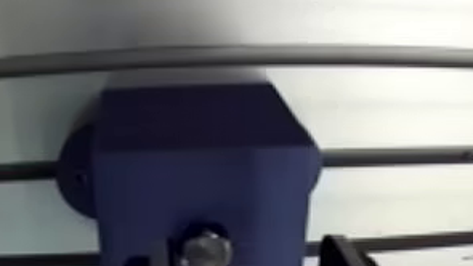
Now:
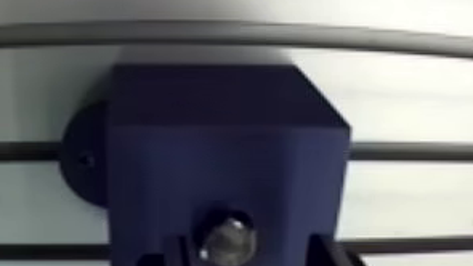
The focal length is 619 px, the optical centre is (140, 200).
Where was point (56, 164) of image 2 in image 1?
[54, 181]
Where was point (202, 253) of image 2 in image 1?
[183, 262]
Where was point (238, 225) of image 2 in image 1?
[214, 236]
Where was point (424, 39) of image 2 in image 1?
[395, 50]
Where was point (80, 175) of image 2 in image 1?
[76, 191]
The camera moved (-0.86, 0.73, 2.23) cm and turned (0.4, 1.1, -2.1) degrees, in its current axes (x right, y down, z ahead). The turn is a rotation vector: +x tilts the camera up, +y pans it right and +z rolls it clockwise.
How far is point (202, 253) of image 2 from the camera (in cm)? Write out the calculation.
Match in image 1: (183, 262)
Lens distortion: small
Corrected for the turn = (183, 262) rotated by (-0.4, -1.1, 2.1) degrees = (169, 268)
Disparity in x = 169 − 202 = -33 px
Pixels from centre = 169 − 140 = 29 px
Depth = (focal length × move right − pixels from centre × move ahead) ÷ disparity = (619 × (-0.86) − 29 × 2.23) ÷ (-33) = (-532.34 − 64.67) ÷ (-33) = -597.01 ÷ (-33) = 18.1 cm
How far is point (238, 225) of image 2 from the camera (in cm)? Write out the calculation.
Match in image 1: (214, 236)
Lens distortion: small
Corrected for the turn = (214, 236) rotated by (-0.4, -1.1, 2.1) degrees = (201, 243)
Disparity in x = 201 − 238 = -37 px
Pixels from centre = 201 − 140 = 61 px
Depth = (focal length × move right − pixels from centre × move ahead) ÷ disparity = (619 × (-0.86) − 61 × 2.23) ÷ (-37) = (-532.34 − 136.03) ÷ (-37) = -668.37 ÷ (-37) = 18.1 cm
